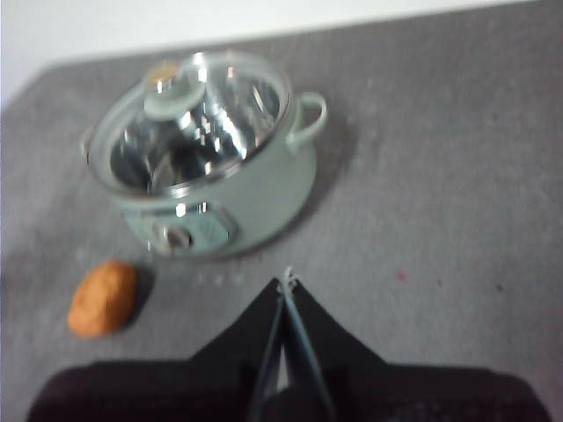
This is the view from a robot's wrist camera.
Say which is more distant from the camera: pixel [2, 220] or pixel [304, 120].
pixel [2, 220]

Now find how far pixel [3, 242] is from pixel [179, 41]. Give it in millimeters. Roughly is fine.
540

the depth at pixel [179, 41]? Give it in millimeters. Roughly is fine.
883

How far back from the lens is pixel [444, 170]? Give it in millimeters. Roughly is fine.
475

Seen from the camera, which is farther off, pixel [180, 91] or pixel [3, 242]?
pixel [3, 242]

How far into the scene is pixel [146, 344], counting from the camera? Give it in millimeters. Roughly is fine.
440

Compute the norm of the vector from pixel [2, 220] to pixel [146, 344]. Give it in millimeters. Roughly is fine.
388

